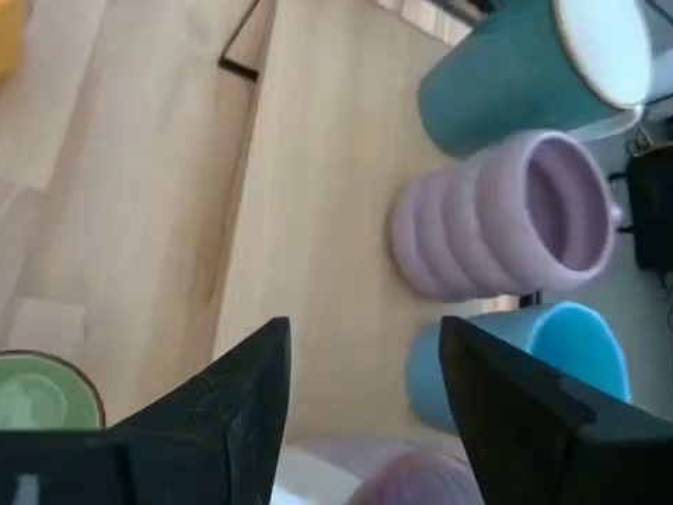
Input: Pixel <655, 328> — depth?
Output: 230.0 cm
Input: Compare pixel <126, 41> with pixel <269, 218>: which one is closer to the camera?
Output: Pixel <269, 218>
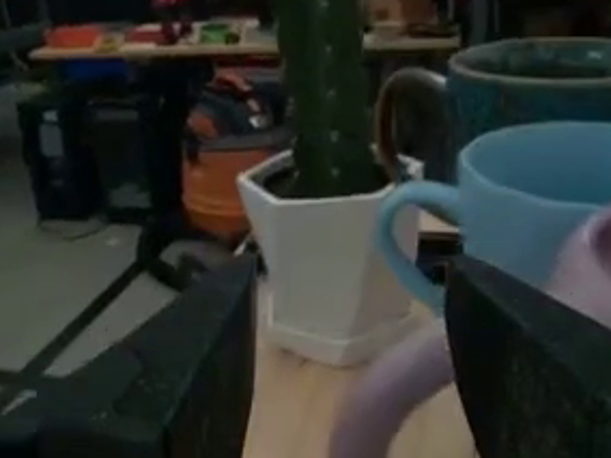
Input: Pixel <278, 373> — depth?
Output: 54.7 cm
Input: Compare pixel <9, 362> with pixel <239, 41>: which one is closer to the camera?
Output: Pixel <9, 362>
